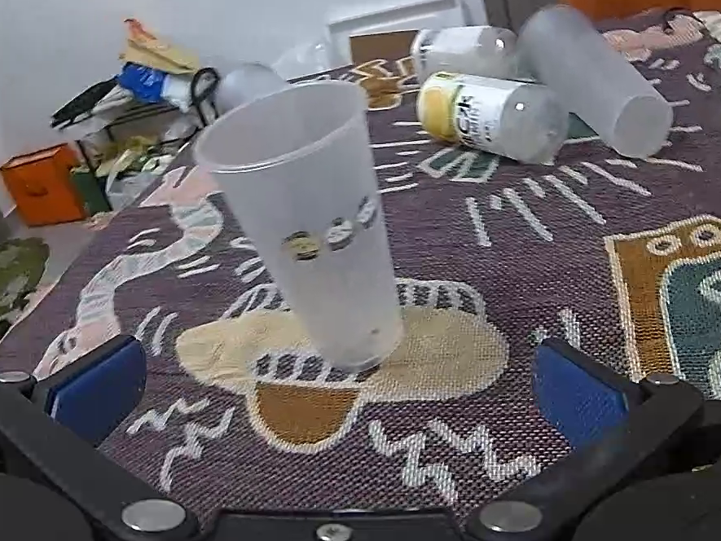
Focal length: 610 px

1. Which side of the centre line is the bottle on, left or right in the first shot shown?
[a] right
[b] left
a
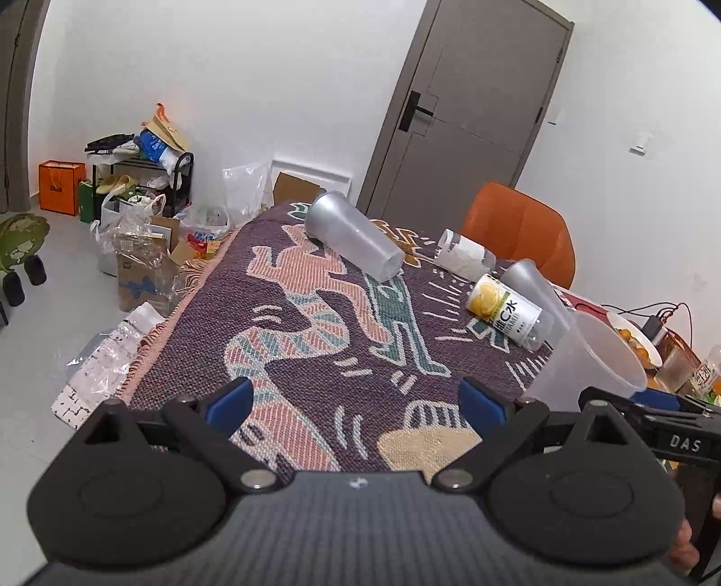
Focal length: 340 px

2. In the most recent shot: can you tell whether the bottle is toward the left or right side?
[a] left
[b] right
b
